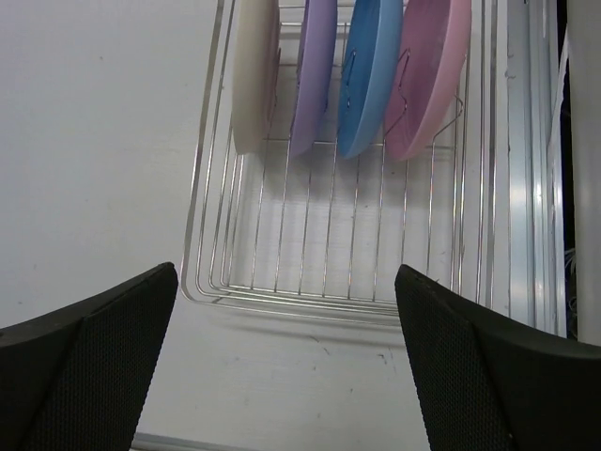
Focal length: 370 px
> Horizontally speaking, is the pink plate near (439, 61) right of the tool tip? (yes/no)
yes
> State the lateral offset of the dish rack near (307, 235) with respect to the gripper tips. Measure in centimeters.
1.3 cm right.
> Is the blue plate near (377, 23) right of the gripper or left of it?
Right, I think.
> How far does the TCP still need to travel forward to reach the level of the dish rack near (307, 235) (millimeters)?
217 mm in the pointing direction.
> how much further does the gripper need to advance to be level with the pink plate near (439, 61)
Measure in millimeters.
About 211 mm, forward only.
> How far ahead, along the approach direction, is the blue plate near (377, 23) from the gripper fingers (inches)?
That'd be 9.4 in.
